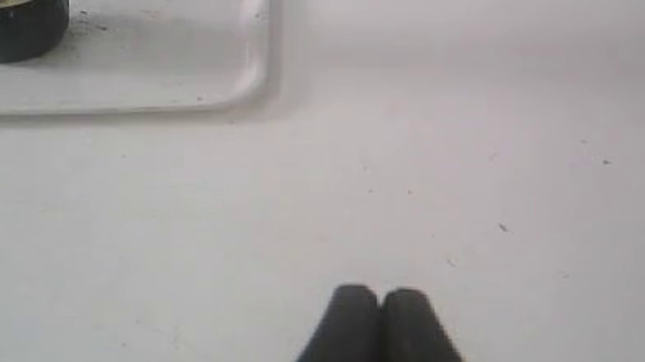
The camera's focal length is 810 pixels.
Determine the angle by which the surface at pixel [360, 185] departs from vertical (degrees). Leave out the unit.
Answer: 90
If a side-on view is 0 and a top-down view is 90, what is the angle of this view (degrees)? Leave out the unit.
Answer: 39
